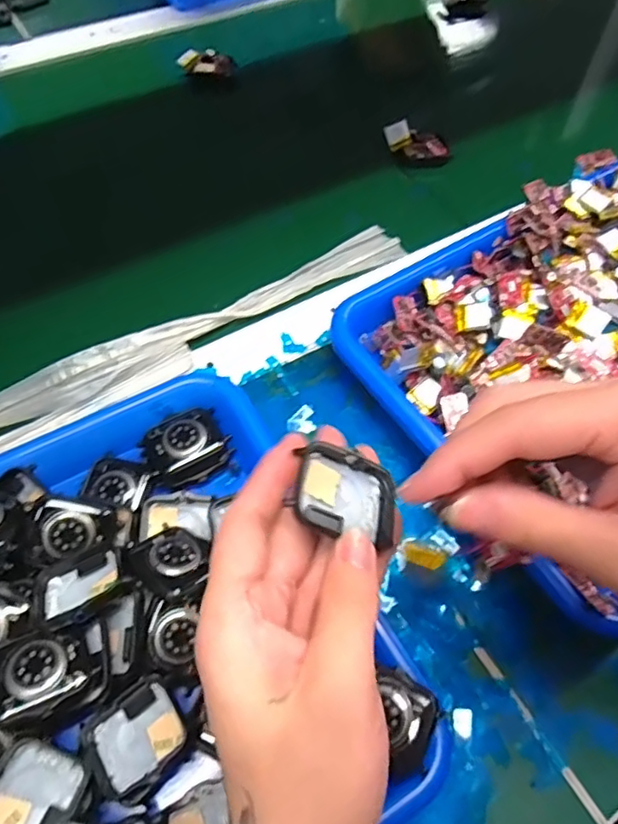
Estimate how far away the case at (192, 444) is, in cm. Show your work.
Endpoints: (148, 467), (217, 422)
Physical size ≈ 4.9 cm
Apparent size = √((217 − 148)² + (467 − 422)²) = 82 px
Focal length ≈ 580 px
Distance from the camera = focal length × physical size ÷ apparent size = 580 × 4.9 ÷ 82 = 34.7 cm
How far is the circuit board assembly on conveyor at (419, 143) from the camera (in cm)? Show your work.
Endpoints: (382, 130), (448, 161)
Physical size ≈ 6.5 cm
Apparent size = √((448 − 382)² + (161 − 130)²) = 73 px
Distance from the camera = focal length × physical size ÷ apparent size = 580 × 6.5 ÷ 73 = 51.6 cm
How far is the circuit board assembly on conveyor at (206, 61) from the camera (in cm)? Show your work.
Endpoints: (176, 62), (236, 65)
Physical size ≈ 6.0 cm
Apparent size = √((236 − 176)² + (65 − 62)²) = 60 px
Distance from the camera = focal length × physical size ÷ apparent size = 580 × 6.0 ÷ 60 = 58.0 cm
